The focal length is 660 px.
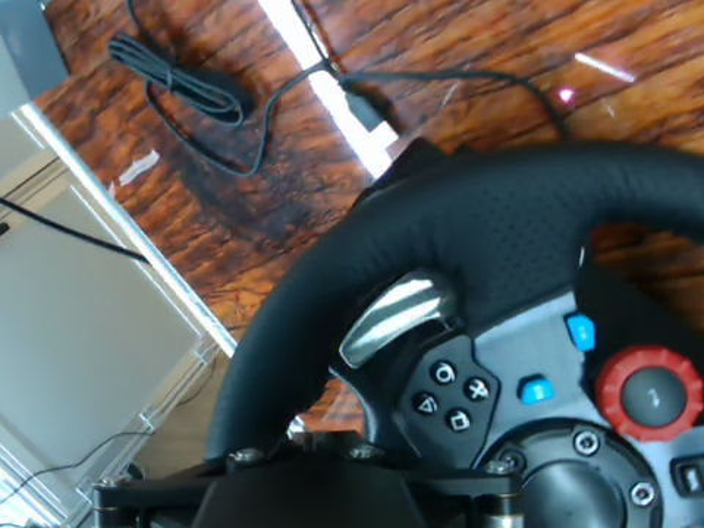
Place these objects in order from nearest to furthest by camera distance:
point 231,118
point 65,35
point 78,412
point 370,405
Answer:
point 370,405, point 231,118, point 65,35, point 78,412

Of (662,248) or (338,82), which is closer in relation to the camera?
(662,248)

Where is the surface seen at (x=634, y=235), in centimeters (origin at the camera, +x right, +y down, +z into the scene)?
(14.9, -1.5, 36.2)

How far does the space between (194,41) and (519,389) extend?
0.980 feet

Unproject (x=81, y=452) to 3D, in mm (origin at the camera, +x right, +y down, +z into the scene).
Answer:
(-780, 544, 1867)

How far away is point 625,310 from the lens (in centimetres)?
30.9

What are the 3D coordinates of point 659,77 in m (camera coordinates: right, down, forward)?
(0.136, -0.083, 0.305)

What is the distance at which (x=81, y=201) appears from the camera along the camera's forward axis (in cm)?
203.8

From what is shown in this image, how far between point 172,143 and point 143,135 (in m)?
0.028

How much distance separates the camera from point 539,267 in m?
0.238

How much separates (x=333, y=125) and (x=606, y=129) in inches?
6.14

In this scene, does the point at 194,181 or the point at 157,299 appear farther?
the point at 157,299

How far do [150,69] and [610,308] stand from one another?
0.312m

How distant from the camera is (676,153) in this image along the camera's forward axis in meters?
0.232

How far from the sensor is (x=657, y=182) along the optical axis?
0.228 metres

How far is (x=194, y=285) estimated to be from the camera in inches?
24.09

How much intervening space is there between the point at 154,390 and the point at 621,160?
6.706ft

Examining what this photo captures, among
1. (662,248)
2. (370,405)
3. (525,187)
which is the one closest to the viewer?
(525,187)

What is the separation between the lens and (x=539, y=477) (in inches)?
10.00

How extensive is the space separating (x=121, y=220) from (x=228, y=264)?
0.119m

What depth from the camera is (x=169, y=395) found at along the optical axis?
2.131m

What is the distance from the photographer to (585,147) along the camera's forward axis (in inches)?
9.24

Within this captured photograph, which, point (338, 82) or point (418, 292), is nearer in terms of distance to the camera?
point (418, 292)
